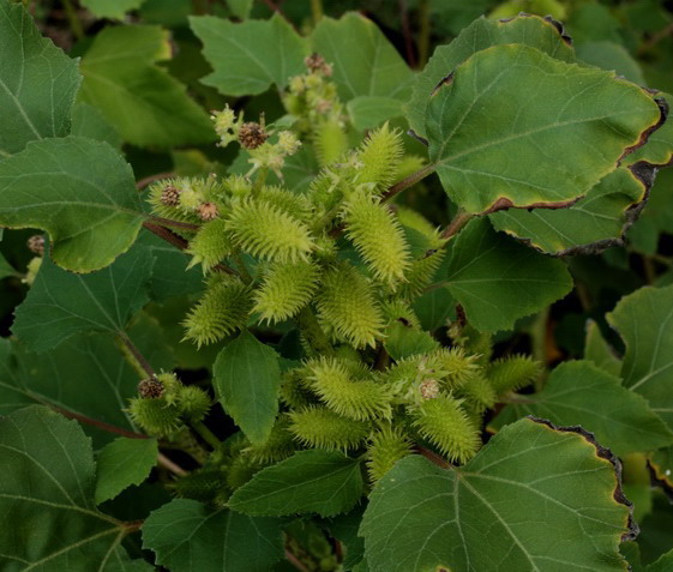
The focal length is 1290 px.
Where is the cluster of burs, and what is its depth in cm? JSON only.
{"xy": [325, 297], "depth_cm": 33.4}
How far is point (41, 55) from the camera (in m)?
0.358
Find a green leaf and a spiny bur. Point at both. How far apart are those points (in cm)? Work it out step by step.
Green leaf: at (532, 128), depth ≈ 33.2 cm
Spiny bur: at (377, 238), depth ≈ 31.7 cm
Offset in the image plane ≈ 4.9 cm
Depth offset = 33.2 − 31.7 = 1.5 cm
Distance = √(offset in the image plane² + depth offset²) = √(4.9² + 1.5²) = 5.1 cm
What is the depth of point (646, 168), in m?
0.367
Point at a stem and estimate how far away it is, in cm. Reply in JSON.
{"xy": [408, 181], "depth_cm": 33.9}
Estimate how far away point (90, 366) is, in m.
0.447
